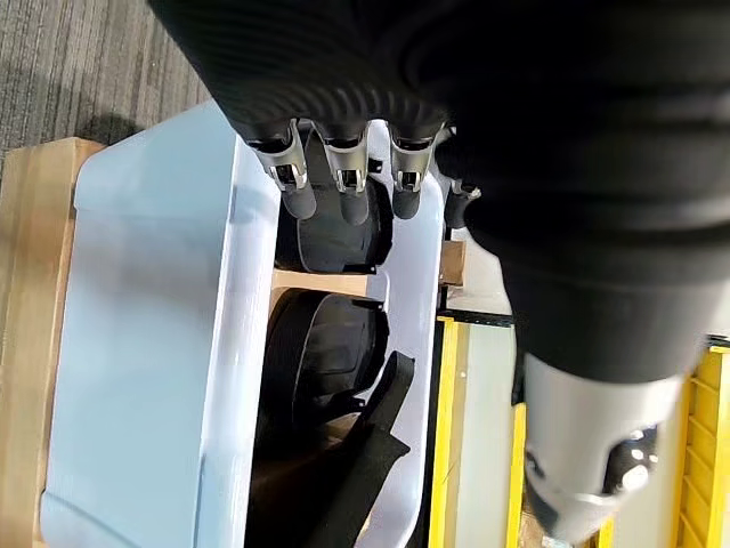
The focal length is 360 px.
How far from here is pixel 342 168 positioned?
0.152 meters

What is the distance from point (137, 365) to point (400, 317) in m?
0.384

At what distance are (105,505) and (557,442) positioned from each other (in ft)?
1.214

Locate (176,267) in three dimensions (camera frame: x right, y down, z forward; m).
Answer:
(-0.140, -0.019, 0.257)

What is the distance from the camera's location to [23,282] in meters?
0.359

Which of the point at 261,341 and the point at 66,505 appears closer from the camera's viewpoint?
the point at 261,341

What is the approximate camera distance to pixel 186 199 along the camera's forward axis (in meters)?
0.253

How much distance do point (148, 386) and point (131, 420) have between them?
0.037m

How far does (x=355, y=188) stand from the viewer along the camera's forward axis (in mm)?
167

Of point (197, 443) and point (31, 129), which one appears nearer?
point (197, 443)

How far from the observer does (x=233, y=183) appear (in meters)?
0.225

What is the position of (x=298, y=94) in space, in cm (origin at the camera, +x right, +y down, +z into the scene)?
(-1.7, -4.5, 8.1)

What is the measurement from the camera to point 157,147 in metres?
0.279

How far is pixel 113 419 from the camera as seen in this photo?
0.292 metres

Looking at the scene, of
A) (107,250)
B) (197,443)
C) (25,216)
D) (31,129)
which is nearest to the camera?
(197,443)

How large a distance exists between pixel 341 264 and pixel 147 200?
0.199 metres

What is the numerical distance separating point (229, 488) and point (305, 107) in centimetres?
22.9

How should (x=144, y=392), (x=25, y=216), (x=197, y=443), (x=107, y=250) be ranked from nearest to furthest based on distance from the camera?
(x=197, y=443)
(x=144, y=392)
(x=107, y=250)
(x=25, y=216)

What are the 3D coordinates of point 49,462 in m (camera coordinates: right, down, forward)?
(-0.306, 0.160, 0.338)

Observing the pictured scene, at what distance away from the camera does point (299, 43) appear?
2.52 inches

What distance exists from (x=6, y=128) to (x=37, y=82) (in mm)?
66

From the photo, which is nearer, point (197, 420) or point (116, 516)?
point (197, 420)

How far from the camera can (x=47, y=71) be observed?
1.362 ft
